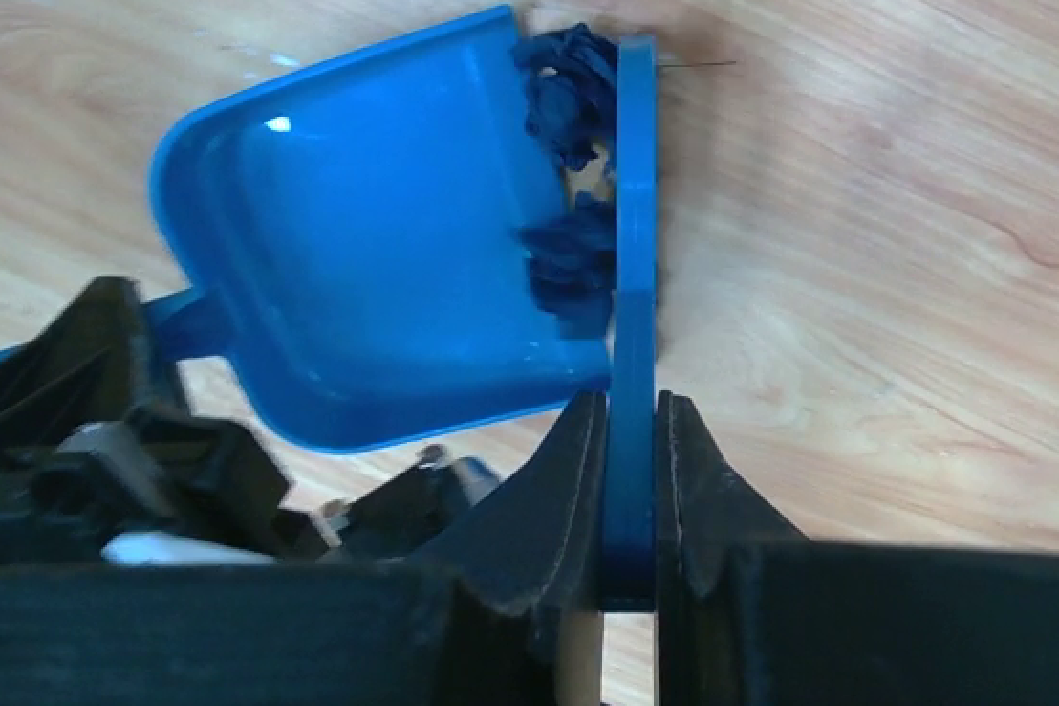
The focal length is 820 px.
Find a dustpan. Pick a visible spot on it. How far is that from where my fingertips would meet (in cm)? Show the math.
Where the fingertips would meet: at (595, 415), depth: about 14.9 cm
Dustpan: at (352, 186), depth: about 25.3 cm
Ahead = object depth - fingertip depth = 25.3 - 14.9 = 10.4 cm
Right of the fingertips: about -7.9 cm
Down from the fingertips: about -5.8 cm
Total distance = sqrt(ahead^2 + right^2 + down^2) = sqrt(10.4^2 + (-7.9)^2 + (-5.8)^2) = 14.3 cm
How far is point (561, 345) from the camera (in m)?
0.274
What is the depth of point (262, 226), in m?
0.256
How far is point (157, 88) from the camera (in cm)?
25.7
